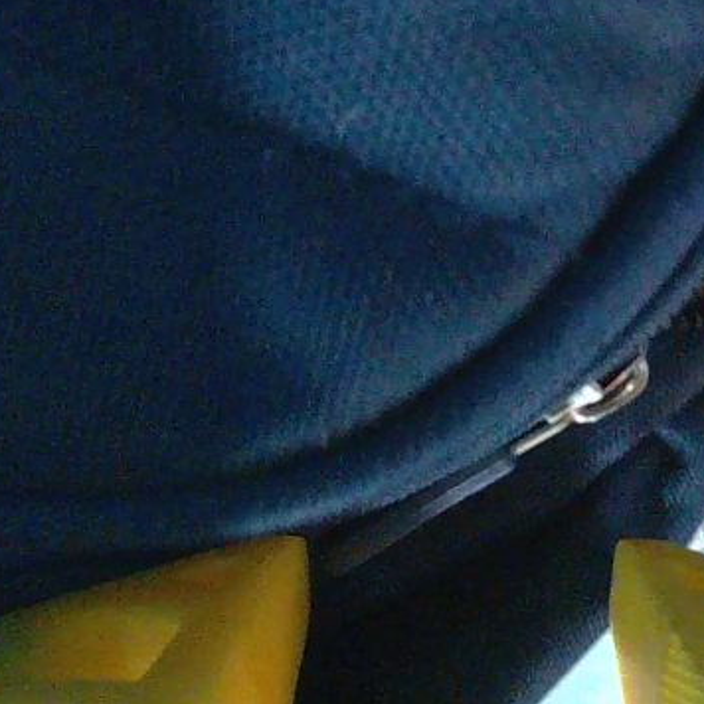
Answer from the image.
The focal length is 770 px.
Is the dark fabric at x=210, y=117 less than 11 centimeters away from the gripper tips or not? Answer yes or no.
Yes.

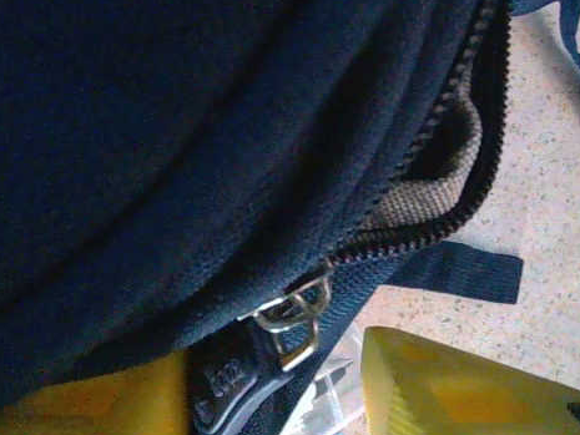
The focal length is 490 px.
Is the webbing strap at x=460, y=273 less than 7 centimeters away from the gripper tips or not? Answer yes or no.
No.

